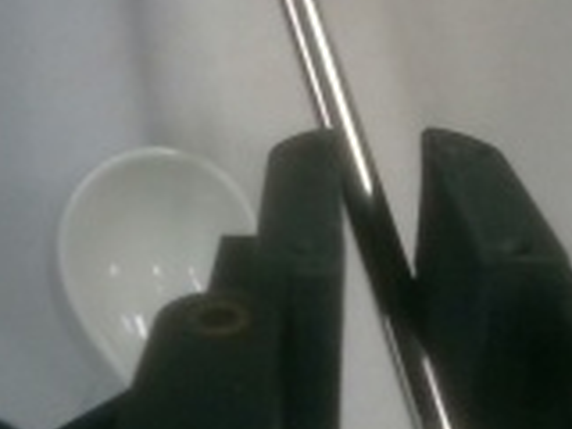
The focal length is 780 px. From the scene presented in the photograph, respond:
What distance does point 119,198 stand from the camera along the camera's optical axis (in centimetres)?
16.2

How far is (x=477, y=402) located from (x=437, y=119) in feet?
0.406

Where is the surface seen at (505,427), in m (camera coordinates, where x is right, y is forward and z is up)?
(0.021, 0.074, -0.020)

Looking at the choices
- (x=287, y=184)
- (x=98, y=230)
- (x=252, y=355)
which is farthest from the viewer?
(x=98, y=230)

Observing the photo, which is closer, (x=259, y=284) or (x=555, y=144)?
(x=259, y=284)

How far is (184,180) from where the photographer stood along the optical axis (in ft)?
0.536

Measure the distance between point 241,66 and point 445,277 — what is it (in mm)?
115

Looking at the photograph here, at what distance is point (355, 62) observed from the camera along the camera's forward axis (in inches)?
7.38

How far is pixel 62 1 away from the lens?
18.0 cm

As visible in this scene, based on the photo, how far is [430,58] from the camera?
189 millimetres

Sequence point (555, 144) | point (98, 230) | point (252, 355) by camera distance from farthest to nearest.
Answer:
point (555, 144) > point (98, 230) > point (252, 355)

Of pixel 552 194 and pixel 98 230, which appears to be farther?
pixel 552 194

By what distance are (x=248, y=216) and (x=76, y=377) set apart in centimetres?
5.5

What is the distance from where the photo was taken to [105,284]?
16.8 centimetres

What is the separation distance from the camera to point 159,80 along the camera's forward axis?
0.599ft

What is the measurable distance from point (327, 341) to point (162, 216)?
100 mm

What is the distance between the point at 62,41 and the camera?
0.591 feet

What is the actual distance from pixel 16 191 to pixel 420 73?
0.100 m

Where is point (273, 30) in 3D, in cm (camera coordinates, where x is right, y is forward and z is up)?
(-0.3, 18.5, 4.5)

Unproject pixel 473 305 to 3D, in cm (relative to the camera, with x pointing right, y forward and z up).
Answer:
(1.7, 7.3, -0.8)

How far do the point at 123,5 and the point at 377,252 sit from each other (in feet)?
0.380

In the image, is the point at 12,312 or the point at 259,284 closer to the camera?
the point at 259,284

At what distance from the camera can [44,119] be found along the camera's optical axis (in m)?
0.180
